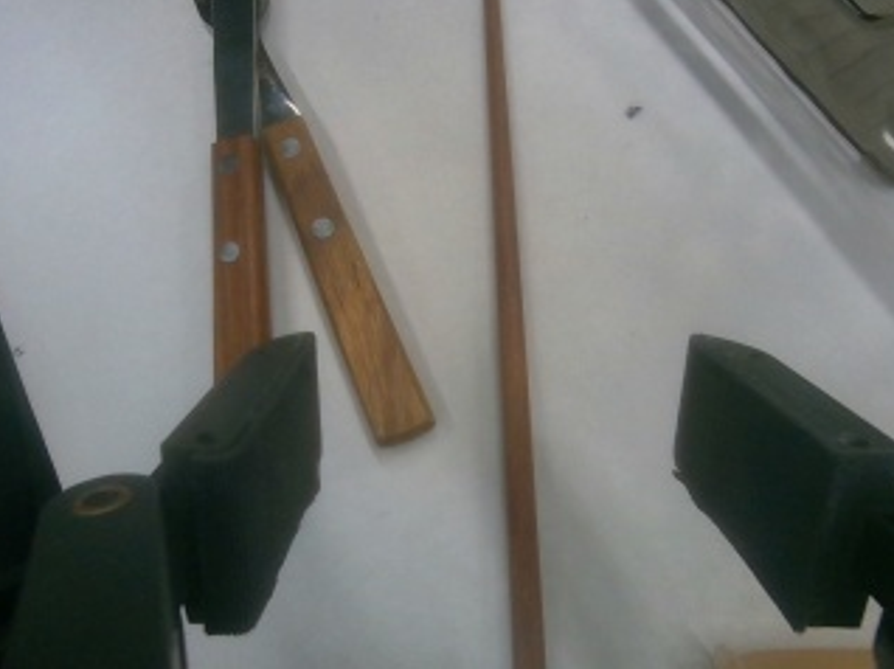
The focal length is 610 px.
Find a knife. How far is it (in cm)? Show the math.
Pixel: (240, 223)
Endpoints: (215, 186), (260, 186)
Apparent size = 260 - 215 = 45 px
Real size ≈ 1.3 cm
Depth = focal length * real size / apparent size = 610 * 1.3 / 45 = 17.6 cm
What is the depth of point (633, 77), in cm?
19.0
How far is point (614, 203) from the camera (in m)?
0.179
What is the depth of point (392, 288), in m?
0.174
